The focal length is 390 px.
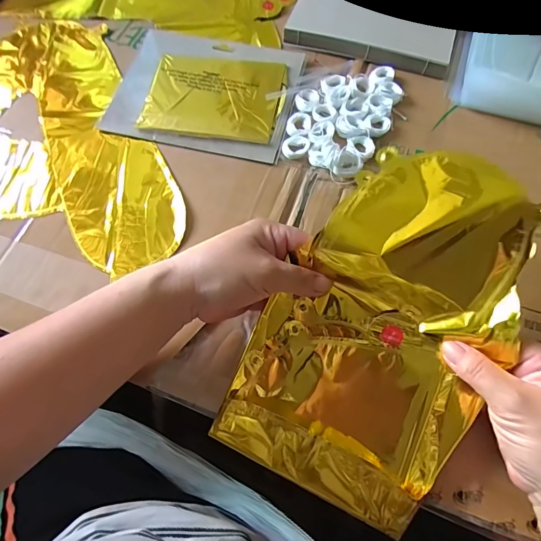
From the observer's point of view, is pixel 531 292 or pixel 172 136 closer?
pixel 531 292

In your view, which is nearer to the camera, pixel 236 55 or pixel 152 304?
pixel 152 304

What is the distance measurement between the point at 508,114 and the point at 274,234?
32.5cm

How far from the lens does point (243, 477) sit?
3.115 ft

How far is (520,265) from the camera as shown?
256 millimetres

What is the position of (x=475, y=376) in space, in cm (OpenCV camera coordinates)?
(13.4, 6.9, 25.6)

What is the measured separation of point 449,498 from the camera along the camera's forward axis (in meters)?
0.284

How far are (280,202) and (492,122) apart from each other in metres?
0.256

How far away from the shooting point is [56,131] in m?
0.432

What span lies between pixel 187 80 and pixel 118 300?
304 millimetres

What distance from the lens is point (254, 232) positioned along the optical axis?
11.35 inches

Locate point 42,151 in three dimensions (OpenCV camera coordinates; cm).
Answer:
(-24.6, -12.9, 42.4)

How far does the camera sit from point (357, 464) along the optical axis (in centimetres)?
27.9

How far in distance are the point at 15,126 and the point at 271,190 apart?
0.307 m

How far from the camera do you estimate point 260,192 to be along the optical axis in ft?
1.279

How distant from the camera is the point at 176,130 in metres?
0.419

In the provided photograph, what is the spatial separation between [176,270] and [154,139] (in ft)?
0.701

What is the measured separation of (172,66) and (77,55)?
130 mm

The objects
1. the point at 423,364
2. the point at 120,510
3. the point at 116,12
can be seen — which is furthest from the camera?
the point at 116,12

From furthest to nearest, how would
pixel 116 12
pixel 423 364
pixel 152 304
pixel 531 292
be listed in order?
pixel 116 12
pixel 531 292
pixel 423 364
pixel 152 304

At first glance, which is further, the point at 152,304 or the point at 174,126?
the point at 174,126

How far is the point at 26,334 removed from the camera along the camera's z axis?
0.248 meters

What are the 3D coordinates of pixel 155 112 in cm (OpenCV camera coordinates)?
(-12.6, -17.3, 42.9)
